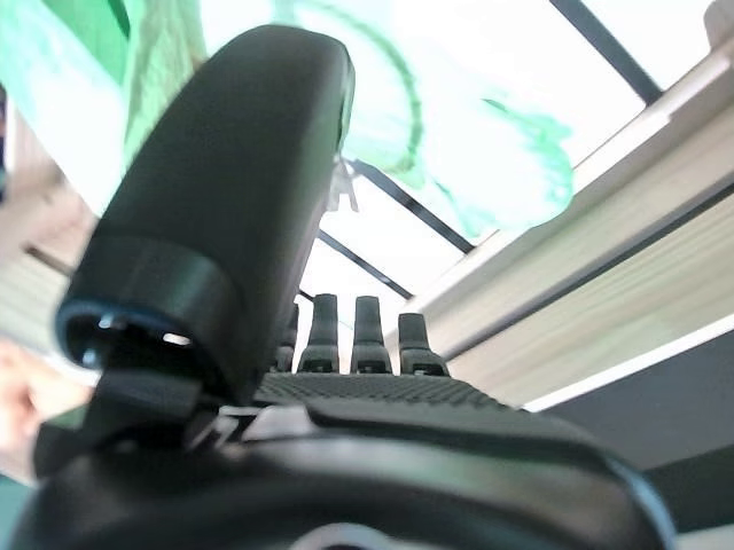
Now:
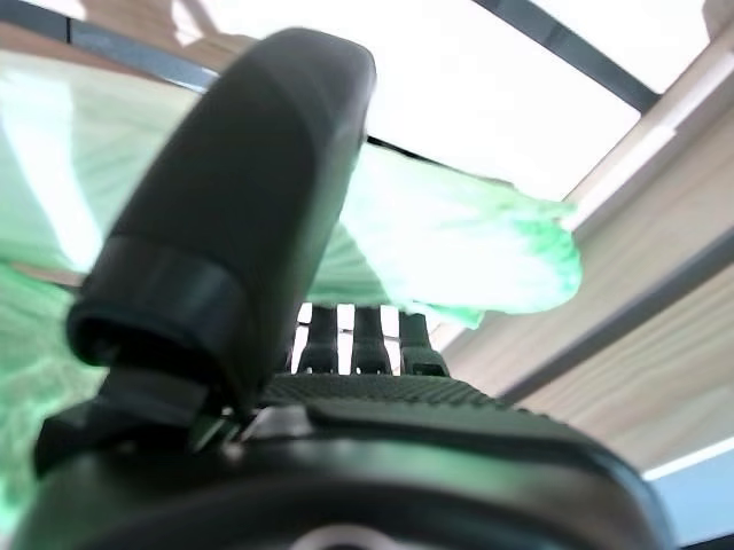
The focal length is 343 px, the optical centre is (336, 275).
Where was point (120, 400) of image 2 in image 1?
on the gripper
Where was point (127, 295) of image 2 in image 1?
on the gripper
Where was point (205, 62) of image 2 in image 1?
out of view
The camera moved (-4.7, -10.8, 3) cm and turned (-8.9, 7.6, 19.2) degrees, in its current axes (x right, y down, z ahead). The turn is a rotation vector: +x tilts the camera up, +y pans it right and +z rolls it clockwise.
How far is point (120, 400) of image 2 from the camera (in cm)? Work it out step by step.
Match in image 1: it moves with the camera, so can't triangulate
Depth by eye ≈ 4.8 cm
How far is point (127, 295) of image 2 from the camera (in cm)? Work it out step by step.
Match in image 1: it moves with the camera, so can't triangulate
Depth by eye ≈ 4.6 cm
